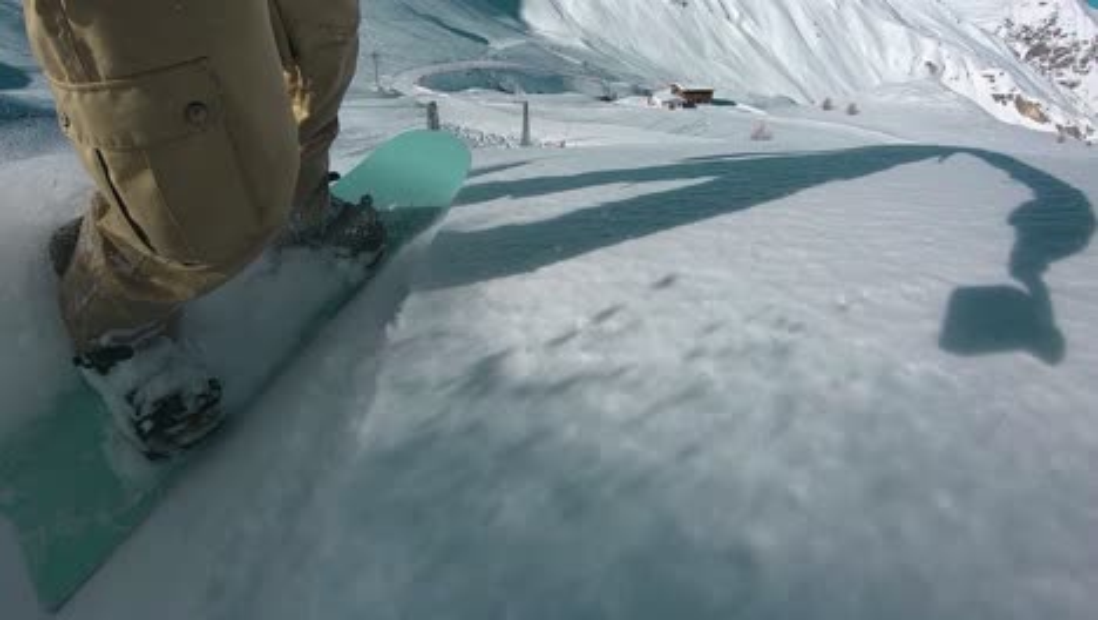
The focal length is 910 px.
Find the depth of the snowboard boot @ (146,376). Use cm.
110.1
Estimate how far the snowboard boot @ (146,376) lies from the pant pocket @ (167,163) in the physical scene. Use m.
0.339
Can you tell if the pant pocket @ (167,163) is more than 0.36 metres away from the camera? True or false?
True
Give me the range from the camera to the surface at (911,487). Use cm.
86.1
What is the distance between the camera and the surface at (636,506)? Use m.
0.884
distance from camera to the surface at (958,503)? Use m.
0.836
